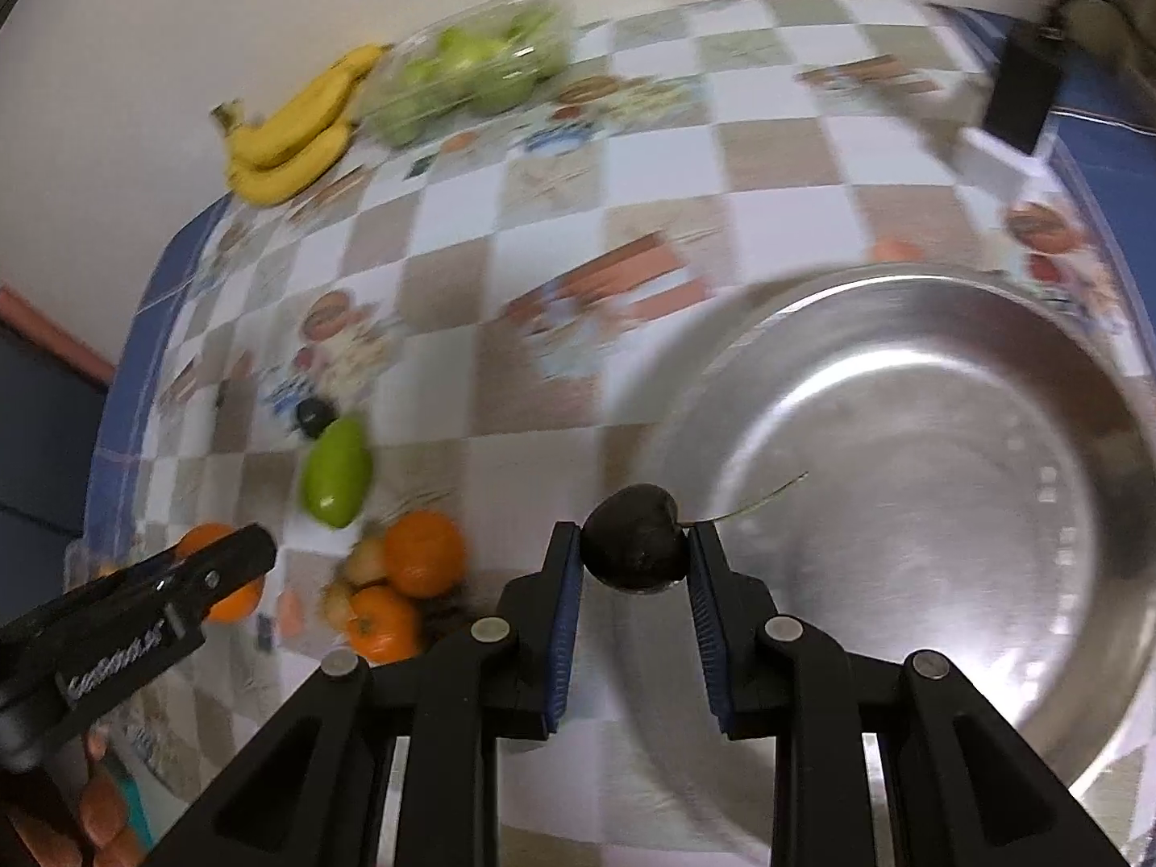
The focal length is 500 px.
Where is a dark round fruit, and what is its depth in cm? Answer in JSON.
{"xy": [633, 538], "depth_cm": 11.8}
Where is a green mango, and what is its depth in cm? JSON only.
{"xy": [333, 483], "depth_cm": 20.7}
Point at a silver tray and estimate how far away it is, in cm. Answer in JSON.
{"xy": [978, 502], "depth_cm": 16.2}
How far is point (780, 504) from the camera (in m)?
0.184
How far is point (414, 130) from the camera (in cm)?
33.2
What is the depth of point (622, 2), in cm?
32.9
